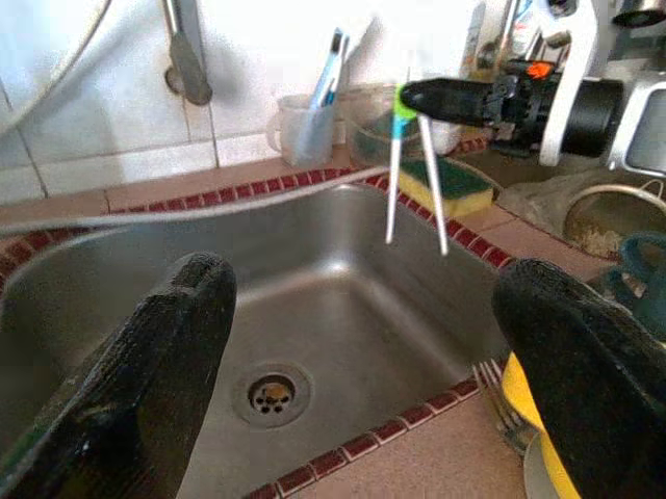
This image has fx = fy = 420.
### Planning a pinch grasp on the drain at (272, 394): how wide is it?
Options: 8.1 centimetres | 22.7 centimetres | 13.6 centimetres
8.1 centimetres

### Distance of the drain at (272, 394) relative to the blue cup at (648, 309)?
Options: 58.4 centimetres | 12.2 centimetres | 20.5 centimetres | 34.6 centimetres
34.6 centimetres

